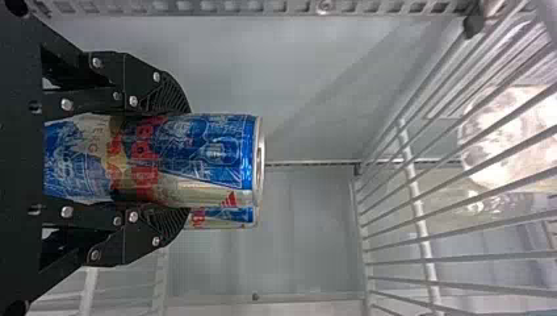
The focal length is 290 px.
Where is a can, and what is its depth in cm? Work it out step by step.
Position in the image: (175, 161)
Edge pixels: (153, 201), (154, 117)
Span in pixels = √((154 − 153)² + (201 − 117)²) = 84 px
True span ≈ 4.4 cm
Distance from the camera = focal length × true span / span in pixels = 290 × 4.4 / 84 = 15.2 cm
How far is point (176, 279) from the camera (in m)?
0.406
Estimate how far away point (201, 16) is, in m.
0.179
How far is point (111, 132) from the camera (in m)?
0.148
